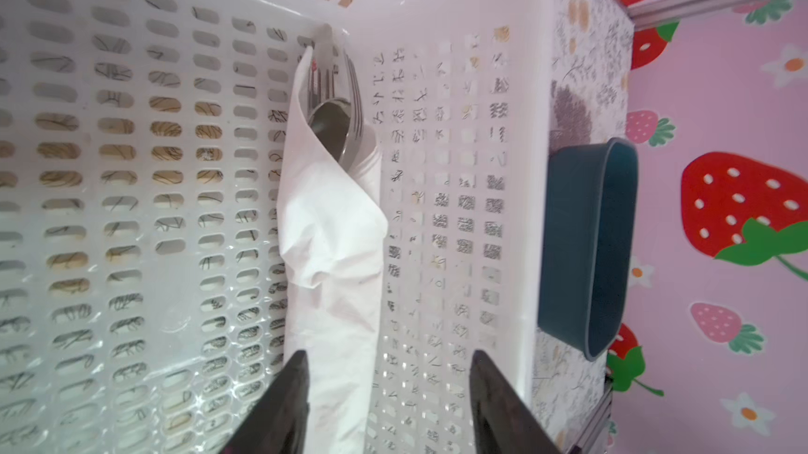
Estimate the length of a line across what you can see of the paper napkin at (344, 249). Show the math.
True size ≈ 5.6 cm
Edge pixels: (279, 252), (382, 248)
Size in pixels = sqrt((382 - 279)^2 + (252 - 248)^2) = 103 px
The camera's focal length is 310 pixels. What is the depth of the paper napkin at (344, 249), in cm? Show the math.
Distance from the camera = focal length * true size / size in pixels = 310 * 5.6 / 103 = 16.9 cm
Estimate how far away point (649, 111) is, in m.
0.628
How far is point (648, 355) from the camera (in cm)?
64.8
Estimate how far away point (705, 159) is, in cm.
57.0
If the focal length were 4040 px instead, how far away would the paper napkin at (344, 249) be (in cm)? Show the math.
Distance from the camera = focal length * true size / size in pixels = 4040 * 5.6 / 103 = 219.7 cm
